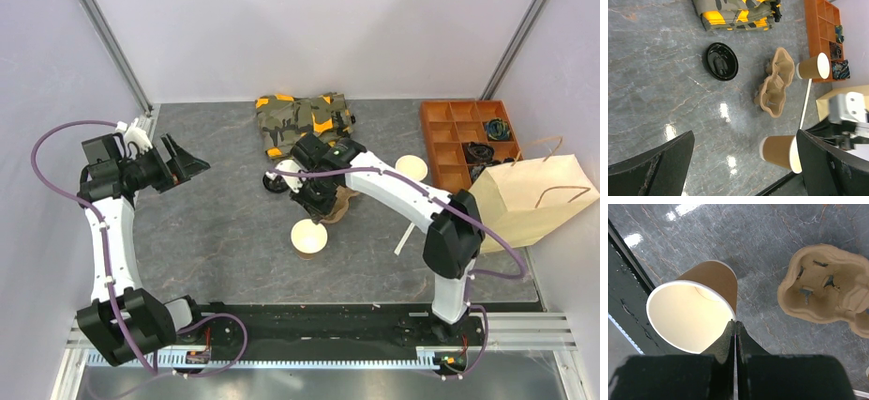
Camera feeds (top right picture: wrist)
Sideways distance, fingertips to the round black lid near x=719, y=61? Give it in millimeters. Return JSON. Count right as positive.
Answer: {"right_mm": -60}
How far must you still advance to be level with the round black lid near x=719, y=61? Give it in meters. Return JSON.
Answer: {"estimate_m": 0.284}
